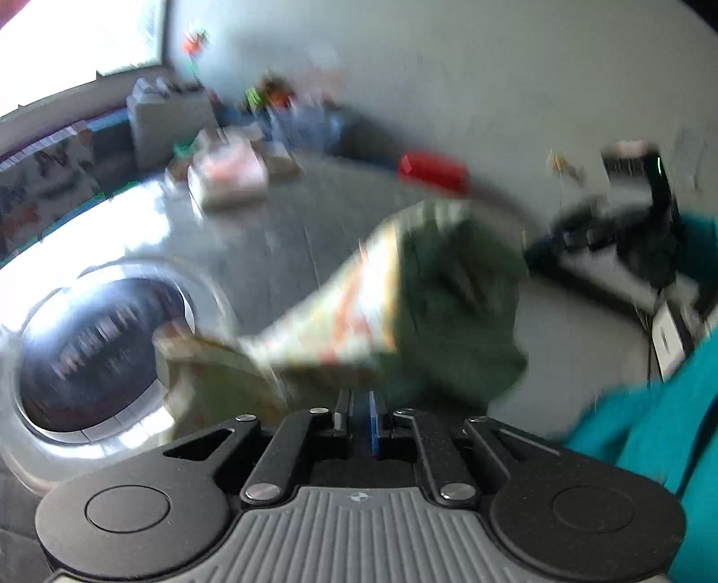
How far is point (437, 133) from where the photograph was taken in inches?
59.92

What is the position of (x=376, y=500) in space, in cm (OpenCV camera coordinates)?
(0.3, 3.6, 5.7)

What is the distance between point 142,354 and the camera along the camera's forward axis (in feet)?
0.849

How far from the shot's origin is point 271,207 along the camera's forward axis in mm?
492

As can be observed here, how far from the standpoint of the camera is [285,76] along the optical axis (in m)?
1.657

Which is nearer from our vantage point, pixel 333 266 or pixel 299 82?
pixel 333 266

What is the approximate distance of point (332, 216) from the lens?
48.4cm

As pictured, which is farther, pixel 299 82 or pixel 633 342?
pixel 299 82

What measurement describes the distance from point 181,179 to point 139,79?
8.122 feet

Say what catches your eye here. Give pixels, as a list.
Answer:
- cloth [359, 310]

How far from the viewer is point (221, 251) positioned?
0.390 m

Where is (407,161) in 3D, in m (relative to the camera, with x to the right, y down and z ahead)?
(0.211, -0.698, 1.391)

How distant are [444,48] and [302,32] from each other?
866mm

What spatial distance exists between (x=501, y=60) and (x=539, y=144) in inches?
18.12

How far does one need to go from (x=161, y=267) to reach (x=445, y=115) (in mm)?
1602

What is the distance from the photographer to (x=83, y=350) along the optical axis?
0.809 ft

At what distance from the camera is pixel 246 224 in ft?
1.465

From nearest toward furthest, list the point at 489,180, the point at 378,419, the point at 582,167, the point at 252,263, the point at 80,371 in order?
the point at 378,419 → the point at 80,371 → the point at 252,263 → the point at 582,167 → the point at 489,180
